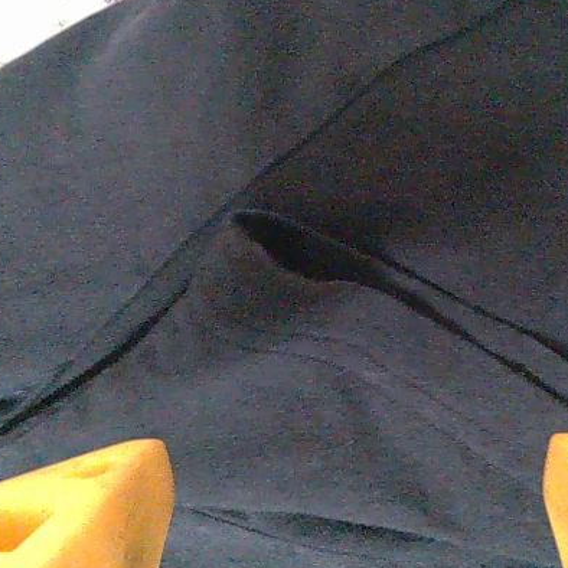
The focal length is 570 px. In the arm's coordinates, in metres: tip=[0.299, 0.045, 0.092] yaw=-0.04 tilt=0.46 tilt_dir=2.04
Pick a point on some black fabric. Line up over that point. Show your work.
Black fabric: pixel (492, 120)
Spot straight below the gripper: (414, 361)
Gap right in the picture ≈ 0.023 m
Gap up in the picture ≈ 0.068 m
Picture right, in the arm's axes = (cos(yaw), sin(yaw)) = (cos(-0.04), sin(-0.04)) = (0.999, -0.040)
Picture up, in the arm's axes = (-sin(yaw), cos(yaw)) = (0.040, 0.999)
Move = gap right · picture right + gap up · picture up = 0.023 · (0.999, -0.040) + 0.068 · (0.040, 0.999) = (0.026, 0.067) m
Target = tip + move = (0.299, 0.045) + (0.026, 0.067) = (0.325, 0.112) m
Distance to move = √(0.026² + 0.067²) = 0.072 m
Lined up before moving (within 0.02 m)? 0.072 ≥ 0.02, so no
